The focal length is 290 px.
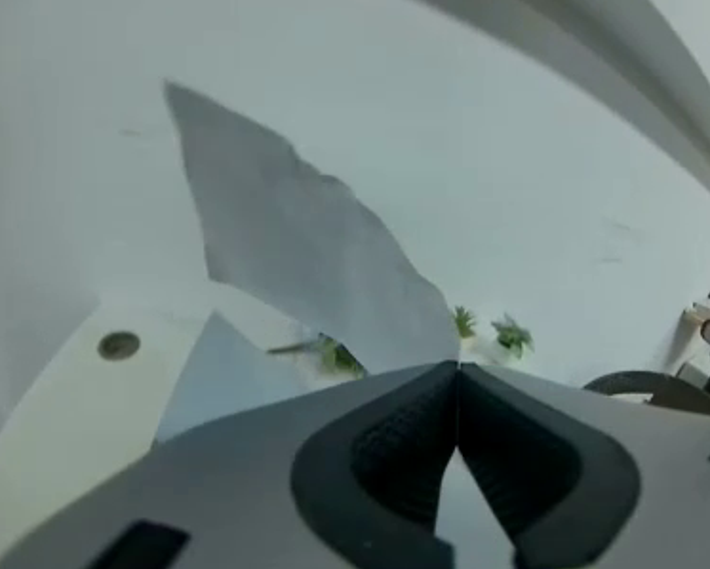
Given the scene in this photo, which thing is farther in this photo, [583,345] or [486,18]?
[583,345]

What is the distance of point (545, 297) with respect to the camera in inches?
23.94

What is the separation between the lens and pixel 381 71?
362 mm

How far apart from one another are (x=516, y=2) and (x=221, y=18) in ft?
1.598

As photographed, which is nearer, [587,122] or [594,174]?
[587,122]

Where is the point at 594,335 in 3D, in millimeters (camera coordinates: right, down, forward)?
(752, 206, 729)

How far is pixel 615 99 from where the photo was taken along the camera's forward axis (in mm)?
386

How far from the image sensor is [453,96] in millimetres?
384

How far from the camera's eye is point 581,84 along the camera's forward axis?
372 millimetres

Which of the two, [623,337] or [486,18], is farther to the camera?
[623,337]

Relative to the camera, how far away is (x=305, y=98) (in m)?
0.375

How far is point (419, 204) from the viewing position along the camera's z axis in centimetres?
46.6

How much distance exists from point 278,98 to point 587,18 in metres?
0.626

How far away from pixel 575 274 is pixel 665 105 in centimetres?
58.8

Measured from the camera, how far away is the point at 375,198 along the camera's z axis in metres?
0.456

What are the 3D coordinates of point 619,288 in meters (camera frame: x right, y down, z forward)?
(0.810, 0.050, 0.660)

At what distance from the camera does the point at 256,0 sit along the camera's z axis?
301 mm

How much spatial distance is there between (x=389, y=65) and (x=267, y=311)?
446mm

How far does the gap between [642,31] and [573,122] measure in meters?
0.257

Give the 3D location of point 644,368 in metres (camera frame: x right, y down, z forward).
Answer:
(1.370, 0.511, 0.970)

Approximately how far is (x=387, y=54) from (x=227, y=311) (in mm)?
487
